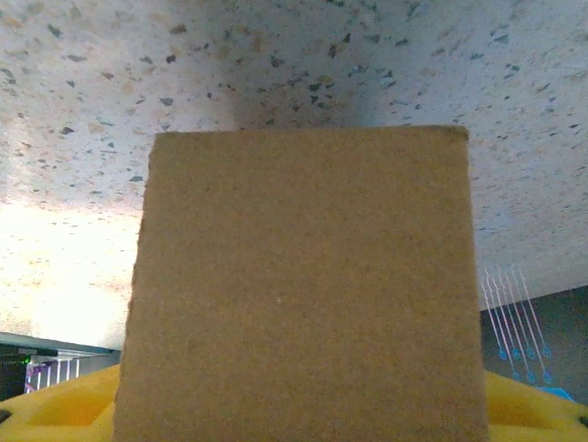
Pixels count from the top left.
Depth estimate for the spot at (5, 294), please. 22.7 centimetres
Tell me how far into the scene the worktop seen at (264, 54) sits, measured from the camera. 7.6 centimetres
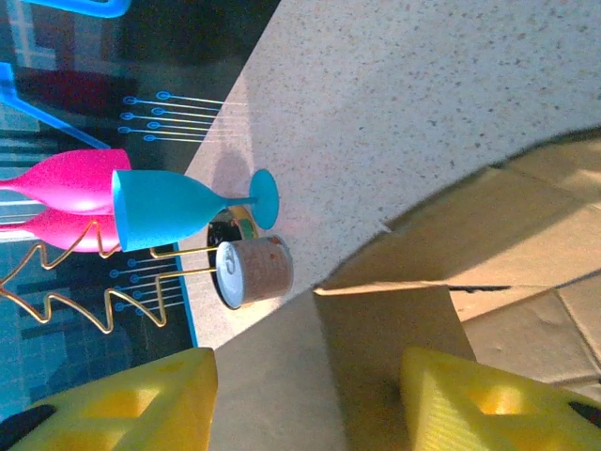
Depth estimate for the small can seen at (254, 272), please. 39.4 centimetres
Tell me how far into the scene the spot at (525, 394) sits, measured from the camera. 6.7 centimetres
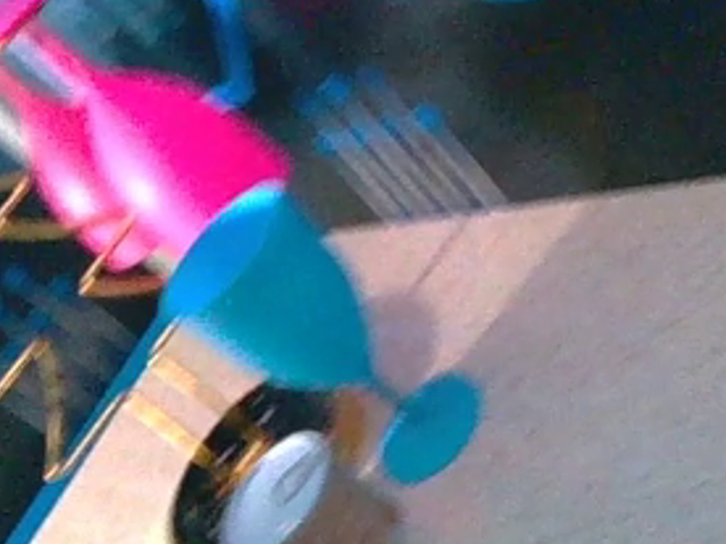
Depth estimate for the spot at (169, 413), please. 84.2 centimetres
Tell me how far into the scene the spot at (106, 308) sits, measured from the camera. 100.0 centimetres
